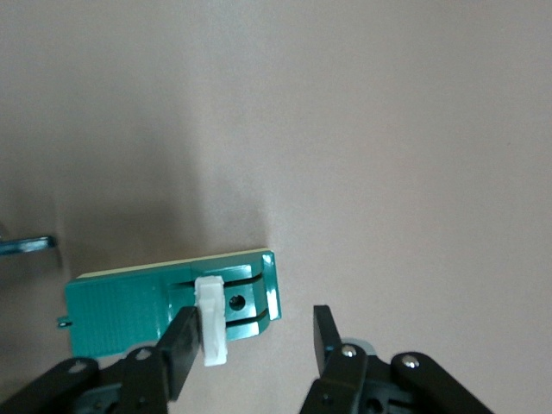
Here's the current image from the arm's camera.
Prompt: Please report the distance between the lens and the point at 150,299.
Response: 18.6 cm.

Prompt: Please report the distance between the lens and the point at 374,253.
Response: 25.5 cm.

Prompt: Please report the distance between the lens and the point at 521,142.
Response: 28.9 cm.

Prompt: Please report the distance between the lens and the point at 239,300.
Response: 18.7 cm.

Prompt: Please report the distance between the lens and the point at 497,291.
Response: 28.3 cm.

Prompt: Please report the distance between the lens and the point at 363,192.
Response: 25.2 cm.

